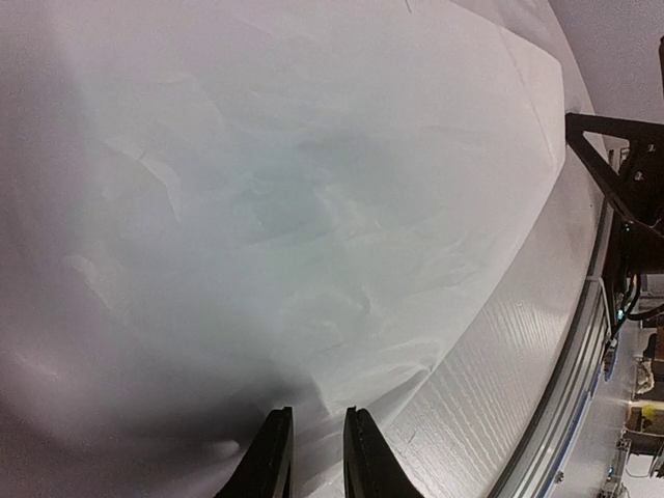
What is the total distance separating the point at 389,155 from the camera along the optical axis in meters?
0.127

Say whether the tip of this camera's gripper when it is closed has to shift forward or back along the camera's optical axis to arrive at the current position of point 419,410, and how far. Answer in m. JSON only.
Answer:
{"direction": "forward", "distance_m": 0.037}

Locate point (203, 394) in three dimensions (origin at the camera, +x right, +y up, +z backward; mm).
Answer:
(-32, -41, -85)

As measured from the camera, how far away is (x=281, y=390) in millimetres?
97

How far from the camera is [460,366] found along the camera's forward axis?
0.480 feet

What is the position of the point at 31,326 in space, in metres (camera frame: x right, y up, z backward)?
(-0.069, -0.020, -0.062)

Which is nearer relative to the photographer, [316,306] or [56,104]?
[56,104]

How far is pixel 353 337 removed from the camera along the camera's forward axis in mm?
112

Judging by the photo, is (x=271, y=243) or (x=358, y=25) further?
(x=358, y=25)

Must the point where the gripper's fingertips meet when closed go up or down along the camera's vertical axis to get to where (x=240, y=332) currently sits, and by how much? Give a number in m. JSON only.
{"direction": "up", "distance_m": 0.027}

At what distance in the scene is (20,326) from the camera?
6.0 centimetres

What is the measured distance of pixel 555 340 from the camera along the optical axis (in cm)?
21.9

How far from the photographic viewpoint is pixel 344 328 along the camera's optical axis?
0.363 ft

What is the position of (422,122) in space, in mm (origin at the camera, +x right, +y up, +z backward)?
(42, 51, -140)

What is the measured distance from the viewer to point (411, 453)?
0.127 m

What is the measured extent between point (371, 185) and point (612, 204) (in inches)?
8.45

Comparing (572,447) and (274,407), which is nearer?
(274,407)

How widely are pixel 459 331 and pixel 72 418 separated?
5.76 inches

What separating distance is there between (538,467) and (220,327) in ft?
0.809

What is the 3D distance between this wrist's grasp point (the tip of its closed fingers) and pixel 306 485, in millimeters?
30

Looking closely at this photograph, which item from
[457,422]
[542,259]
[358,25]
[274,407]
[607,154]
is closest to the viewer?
[274,407]

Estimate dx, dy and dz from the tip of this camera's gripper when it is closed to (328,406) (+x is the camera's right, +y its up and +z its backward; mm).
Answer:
(1, -1, -12)

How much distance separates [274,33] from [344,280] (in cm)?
8.5

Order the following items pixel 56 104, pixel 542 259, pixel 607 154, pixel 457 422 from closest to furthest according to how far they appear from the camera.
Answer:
1. pixel 56 104
2. pixel 457 422
3. pixel 542 259
4. pixel 607 154

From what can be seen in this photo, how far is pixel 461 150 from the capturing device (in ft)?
0.506

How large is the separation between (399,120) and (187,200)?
0.088m

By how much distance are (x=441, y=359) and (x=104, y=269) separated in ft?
0.418
